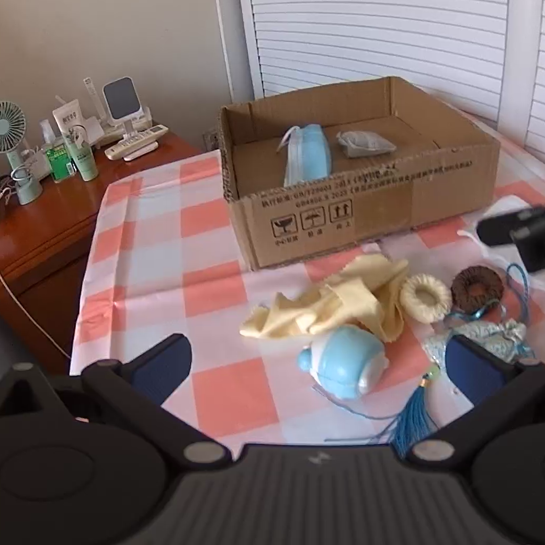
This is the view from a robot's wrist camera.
Question: Suppose the photo fades out column by column, beginning on the right. Is the brown scrunchie located at (476, 287) gone before the middle of the picture?
Answer: Yes

Question: A shout from the camera bounces off each object. Which of the blue face mask or the blue round toy sends its echo back slower?
Answer: The blue face mask

Question: A speaker who always confuses left and right asks for 'the left one' of the blue face mask and the cream scrunchie located at (426, 298) in this picture. Which do they actually want, the blue face mask or the cream scrunchie located at (426, 298)?
Answer: The cream scrunchie

